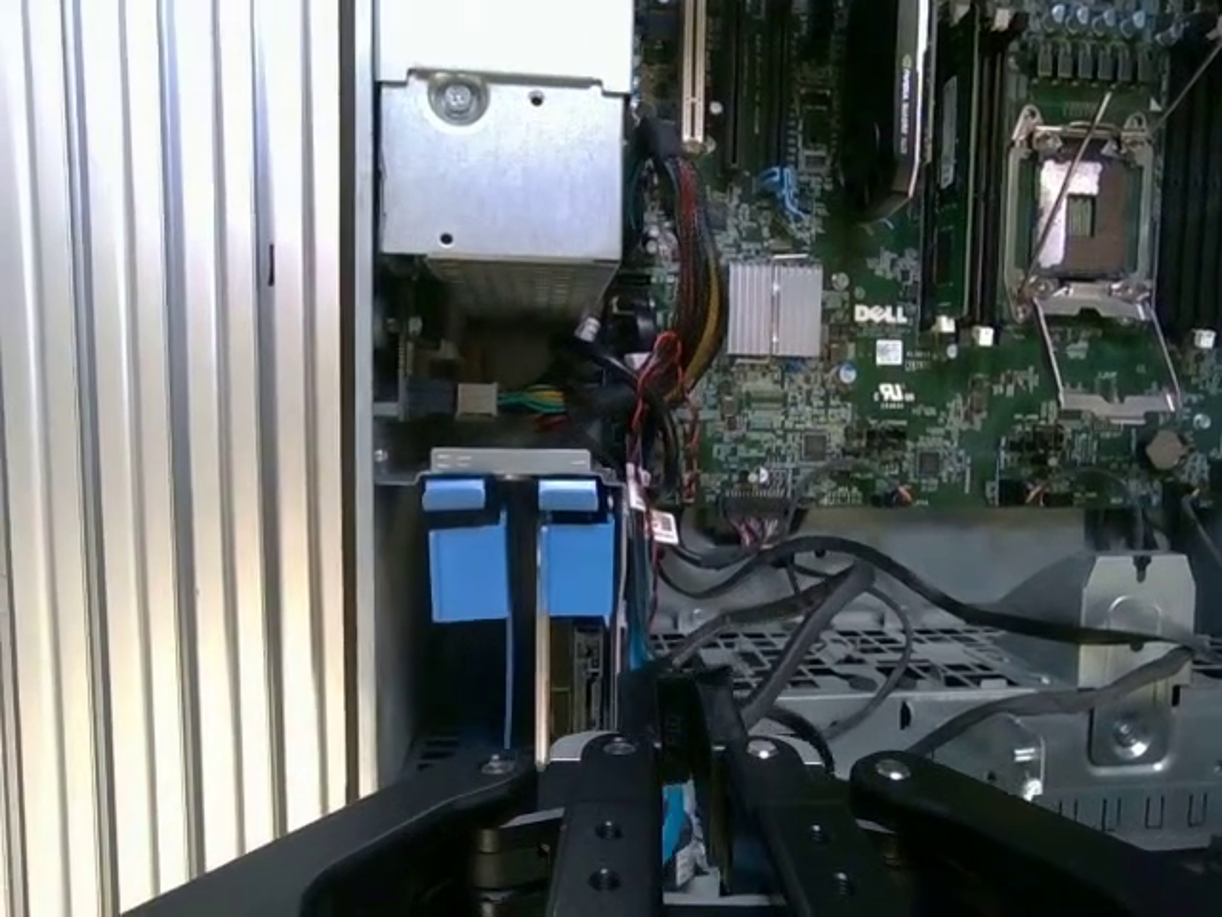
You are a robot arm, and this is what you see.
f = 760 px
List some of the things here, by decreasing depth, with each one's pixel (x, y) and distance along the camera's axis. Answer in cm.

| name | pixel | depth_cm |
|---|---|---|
| black cable | [783, 608] | 36.9 |
| metal CPU socket | [1079, 205] | 36.4 |
| green computer motherboard | [940, 377] | 36.3 |
| black cable | [745, 572] | 35.4 |
| black cable | [716, 558] | 35.0 |
| silver corrugated metal panel | [172, 705] | 34.7 |
| silver corrugated metal panel | [774, 306] | 34.4 |
| black cable | [839, 728] | 28.5 |
| multicolored wire bundle | [539, 398] | 28.0 |
| black cable | [1058, 702] | 25.7 |
| silver metal power supply | [503, 123] | 19.3 |

